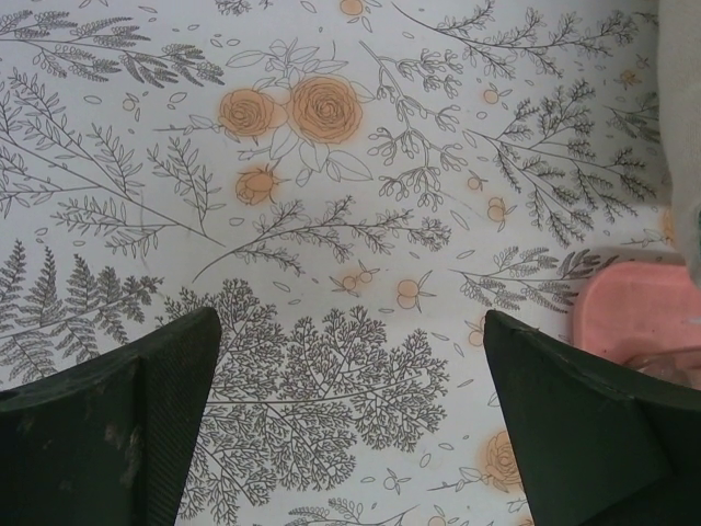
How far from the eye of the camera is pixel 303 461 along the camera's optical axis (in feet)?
0.650

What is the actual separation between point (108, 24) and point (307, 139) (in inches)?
4.56

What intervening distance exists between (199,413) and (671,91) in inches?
9.28

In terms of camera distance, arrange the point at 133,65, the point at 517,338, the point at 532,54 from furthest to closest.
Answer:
the point at 532,54, the point at 133,65, the point at 517,338

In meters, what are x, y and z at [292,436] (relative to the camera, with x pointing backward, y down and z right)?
(-0.199, 0.080, -0.025)

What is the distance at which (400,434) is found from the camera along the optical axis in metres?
0.207

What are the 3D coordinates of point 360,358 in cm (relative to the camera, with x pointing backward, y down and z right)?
(-21.0, 4.6, 0.7)

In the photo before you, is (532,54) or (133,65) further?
(532,54)

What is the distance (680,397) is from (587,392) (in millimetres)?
14

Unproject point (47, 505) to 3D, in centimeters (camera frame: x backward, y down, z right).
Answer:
(-6.9, 3.9, -4.8)

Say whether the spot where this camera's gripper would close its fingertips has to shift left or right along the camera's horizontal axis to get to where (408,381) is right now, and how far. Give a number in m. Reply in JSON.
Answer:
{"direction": "right", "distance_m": 0.029}

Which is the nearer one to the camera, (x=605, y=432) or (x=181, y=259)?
(x=605, y=432)

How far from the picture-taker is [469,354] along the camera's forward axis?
219mm

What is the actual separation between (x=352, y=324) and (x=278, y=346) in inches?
1.46

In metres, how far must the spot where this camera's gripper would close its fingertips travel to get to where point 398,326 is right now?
0.072

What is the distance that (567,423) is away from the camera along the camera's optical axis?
90 mm

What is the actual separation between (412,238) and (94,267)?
0.154 meters

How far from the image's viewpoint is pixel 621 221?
0.811 ft

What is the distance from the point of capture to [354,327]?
8.34 inches

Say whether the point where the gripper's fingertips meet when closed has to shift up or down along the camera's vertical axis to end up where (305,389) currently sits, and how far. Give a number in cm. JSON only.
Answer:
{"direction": "down", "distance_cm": 4.1}

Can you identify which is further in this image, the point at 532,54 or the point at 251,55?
the point at 532,54

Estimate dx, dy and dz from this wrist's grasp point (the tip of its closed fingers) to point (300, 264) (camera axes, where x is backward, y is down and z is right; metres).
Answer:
(-0.063, -0.018, -0.024)

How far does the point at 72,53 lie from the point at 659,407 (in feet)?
0.874

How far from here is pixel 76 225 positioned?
0.198 meters

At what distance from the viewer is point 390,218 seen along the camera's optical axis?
0.224 m

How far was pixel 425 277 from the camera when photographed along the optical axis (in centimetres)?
22.2

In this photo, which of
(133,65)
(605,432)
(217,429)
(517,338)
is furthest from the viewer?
(133,65)
